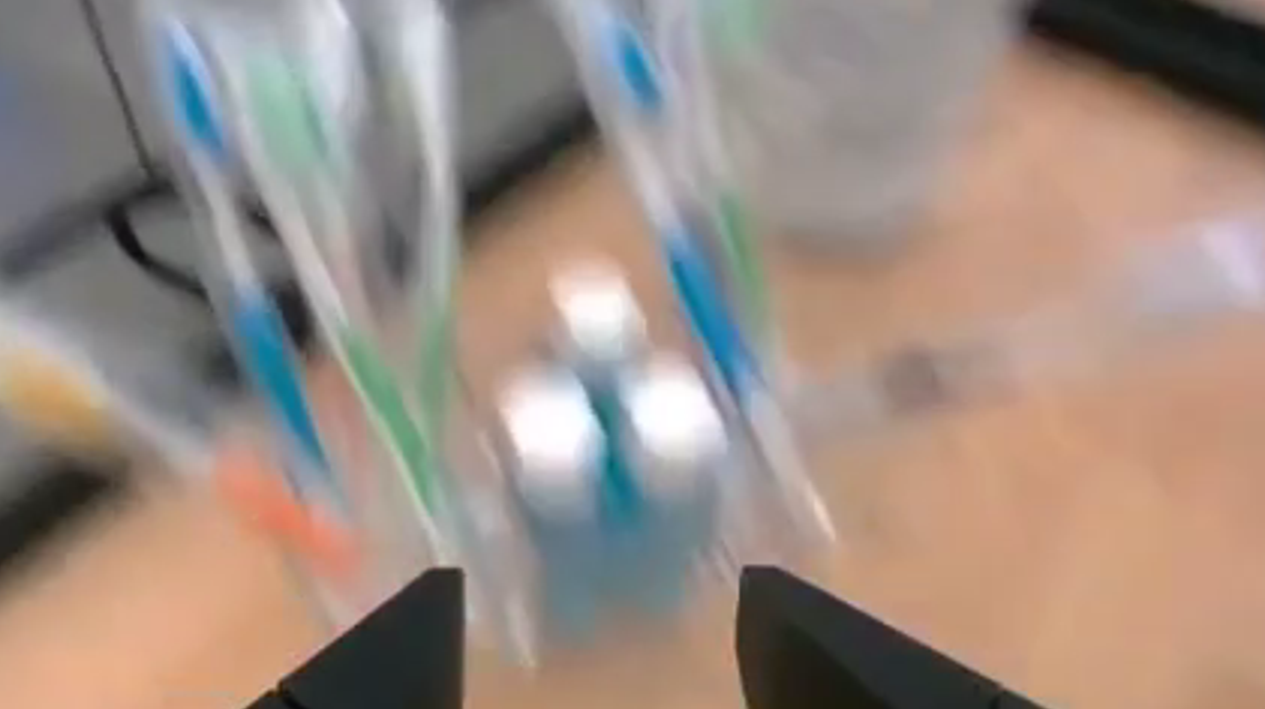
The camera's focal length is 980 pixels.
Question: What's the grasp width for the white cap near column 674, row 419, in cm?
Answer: Something like 2cm.

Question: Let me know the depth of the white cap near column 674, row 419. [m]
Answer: Close to 0.24m.

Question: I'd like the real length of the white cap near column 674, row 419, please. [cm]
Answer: It comes to about 3cm.

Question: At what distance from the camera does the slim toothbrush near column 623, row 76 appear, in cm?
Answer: It's 22cm away.

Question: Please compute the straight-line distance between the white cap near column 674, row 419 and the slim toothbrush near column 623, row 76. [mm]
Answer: Around 80mm, point to point.

